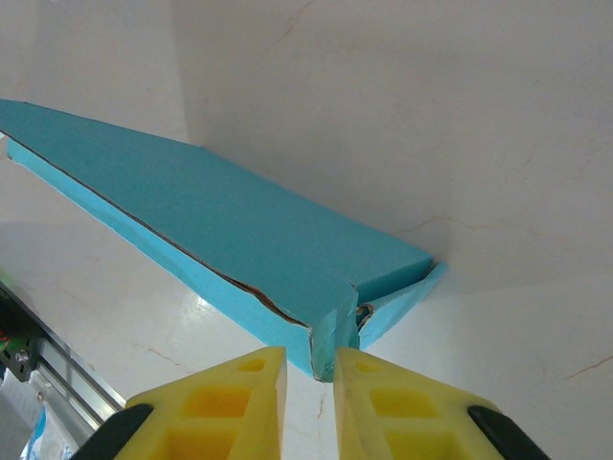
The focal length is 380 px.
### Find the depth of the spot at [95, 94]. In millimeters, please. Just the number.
368

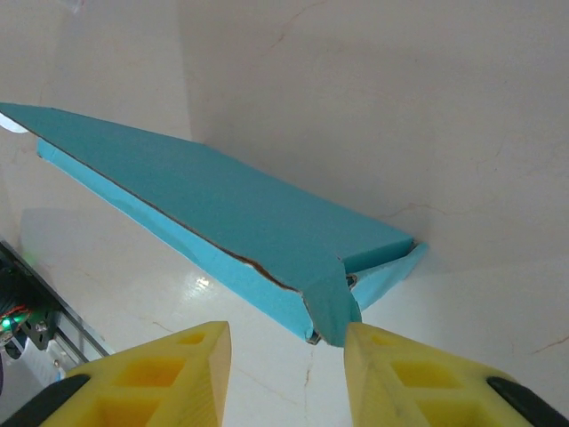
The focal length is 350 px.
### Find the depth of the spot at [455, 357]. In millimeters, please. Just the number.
72

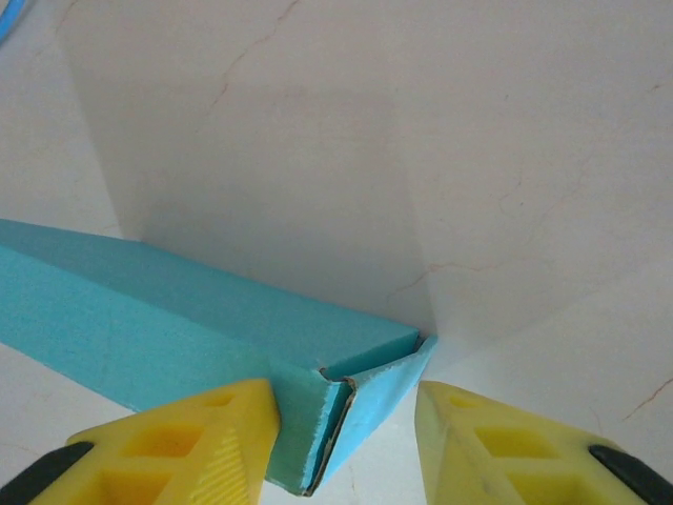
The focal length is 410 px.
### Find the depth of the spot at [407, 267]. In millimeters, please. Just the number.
210

